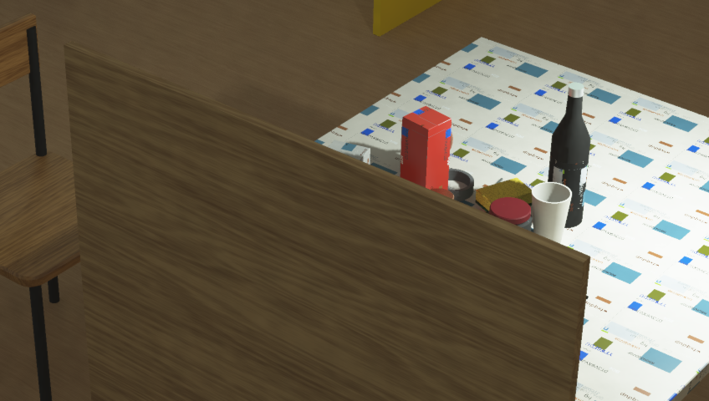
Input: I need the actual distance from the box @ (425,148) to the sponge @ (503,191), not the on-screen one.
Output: 0.7 feet.
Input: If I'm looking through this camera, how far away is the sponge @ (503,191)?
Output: 11.7 feet.
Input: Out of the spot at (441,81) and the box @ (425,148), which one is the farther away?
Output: The spot at (441,81).
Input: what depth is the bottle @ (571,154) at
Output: 11.2 feet.
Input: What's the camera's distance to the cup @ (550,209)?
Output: 11.2 feet.
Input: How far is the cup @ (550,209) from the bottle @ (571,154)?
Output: 0.4 feet.
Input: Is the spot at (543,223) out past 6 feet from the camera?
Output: Yes.
